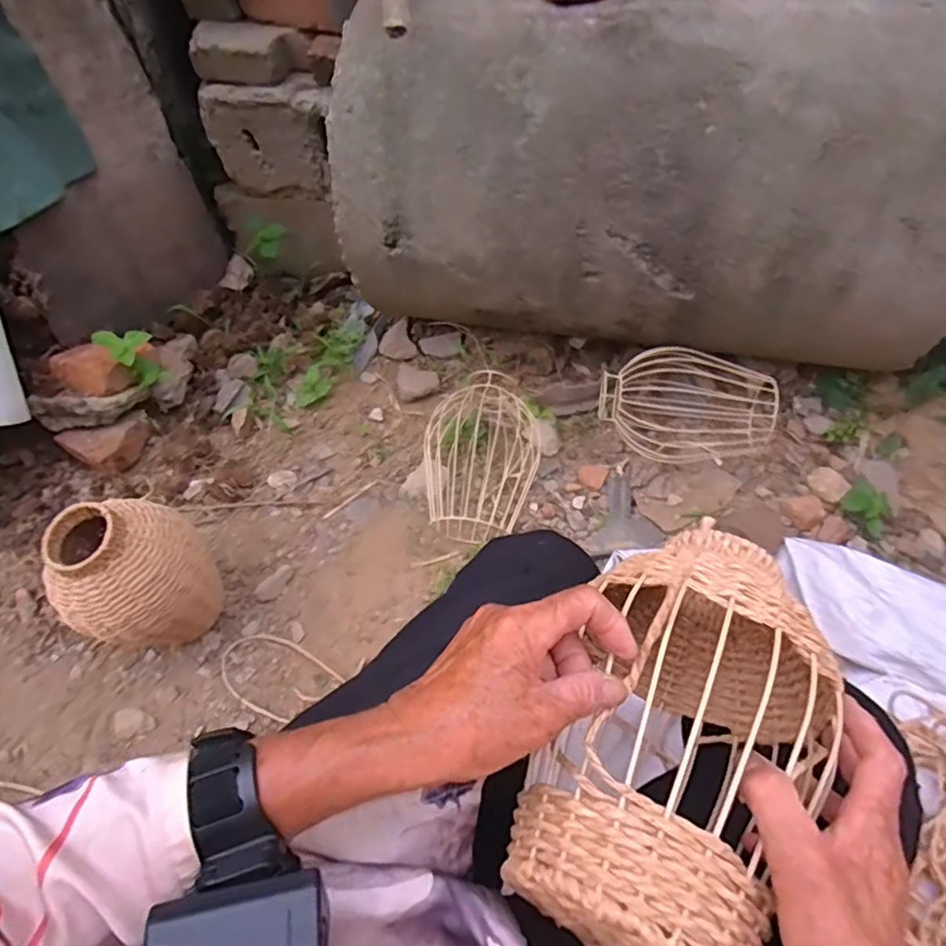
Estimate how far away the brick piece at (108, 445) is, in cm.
106.7
